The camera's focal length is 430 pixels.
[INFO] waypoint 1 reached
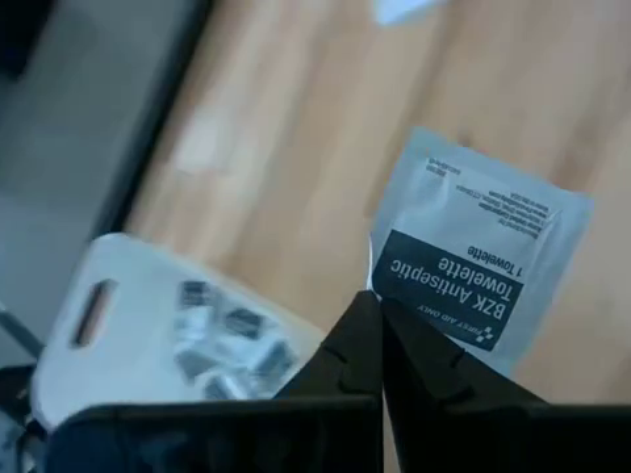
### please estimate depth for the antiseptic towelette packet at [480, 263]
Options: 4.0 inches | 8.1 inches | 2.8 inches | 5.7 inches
4.0 inches

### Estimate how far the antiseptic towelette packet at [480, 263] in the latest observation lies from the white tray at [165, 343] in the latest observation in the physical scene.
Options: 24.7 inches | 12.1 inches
12.1 inches

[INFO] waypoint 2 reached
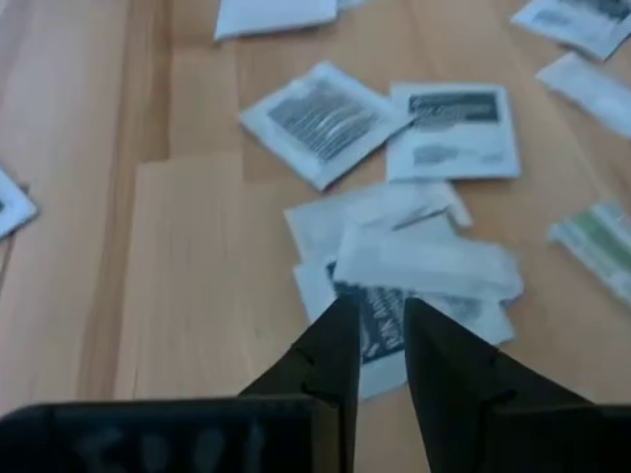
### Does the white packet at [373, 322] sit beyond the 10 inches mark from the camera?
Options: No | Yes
No

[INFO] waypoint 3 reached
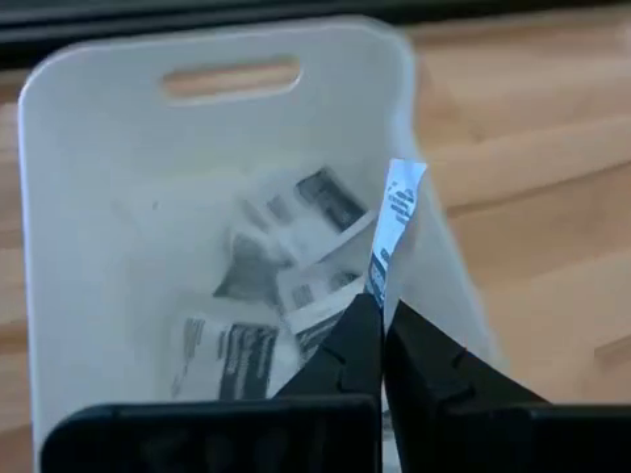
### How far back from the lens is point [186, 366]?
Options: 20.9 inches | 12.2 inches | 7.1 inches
7.1 inches

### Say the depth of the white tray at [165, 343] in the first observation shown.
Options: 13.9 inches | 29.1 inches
13.9 inches

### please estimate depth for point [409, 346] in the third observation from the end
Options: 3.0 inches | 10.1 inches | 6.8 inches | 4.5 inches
3.0 inches

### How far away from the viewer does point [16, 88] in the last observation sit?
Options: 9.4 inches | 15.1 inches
9.4 inches

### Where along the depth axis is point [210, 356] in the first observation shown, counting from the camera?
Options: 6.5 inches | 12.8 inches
12.8 inches

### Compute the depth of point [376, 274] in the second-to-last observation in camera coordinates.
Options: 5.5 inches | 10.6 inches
5.5 inches

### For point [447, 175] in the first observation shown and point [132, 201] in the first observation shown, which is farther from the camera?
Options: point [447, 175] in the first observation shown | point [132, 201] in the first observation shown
point [132, 201] in the first observation shown

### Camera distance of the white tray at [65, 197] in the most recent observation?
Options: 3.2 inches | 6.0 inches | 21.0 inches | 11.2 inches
6.0 inches

